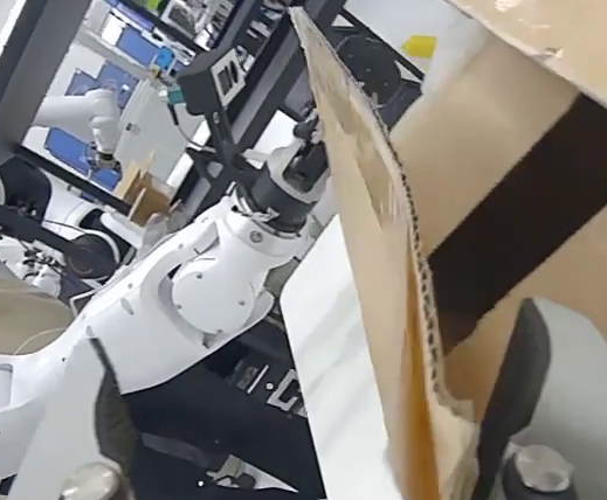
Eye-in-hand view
sensor-to-surface at [180, 484] distance ... 101.3 centimeters
larger camera distance the surface at [159, 360] or the surface at [192, 81] ... the surface at [159, 360]
depth at the surface at [215, 261] ... 51.2 centimeters
greater camera distance (the surface at [187, 340], the surface at [259, 499]) ... the surface at [259, 499]
the surface at [159, 360] distance from the surface at [187, 340] ... 3.8 centimeters
